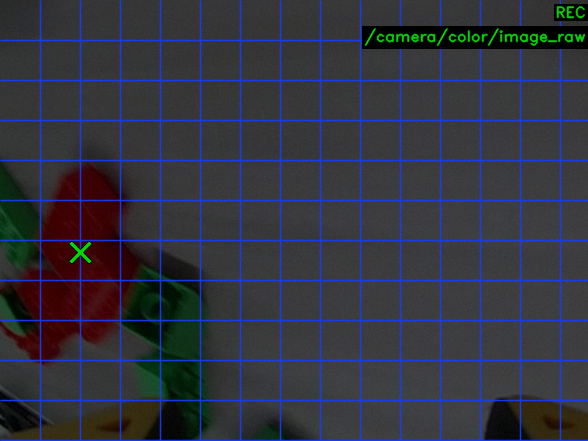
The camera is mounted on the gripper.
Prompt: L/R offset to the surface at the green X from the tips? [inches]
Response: left 5.3 inches

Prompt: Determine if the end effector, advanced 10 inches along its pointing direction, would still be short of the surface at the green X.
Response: nope

